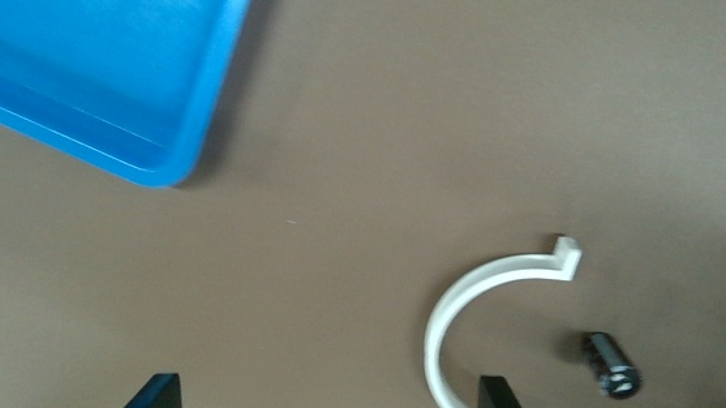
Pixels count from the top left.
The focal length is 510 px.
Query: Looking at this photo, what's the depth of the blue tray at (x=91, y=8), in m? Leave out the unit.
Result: 0.360
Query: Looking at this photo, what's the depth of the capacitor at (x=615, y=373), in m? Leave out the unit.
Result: 0.348
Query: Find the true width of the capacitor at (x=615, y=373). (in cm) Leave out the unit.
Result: 2.7
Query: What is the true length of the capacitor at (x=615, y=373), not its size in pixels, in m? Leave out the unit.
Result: 0.051
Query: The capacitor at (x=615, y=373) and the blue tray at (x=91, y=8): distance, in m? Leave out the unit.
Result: 0.451
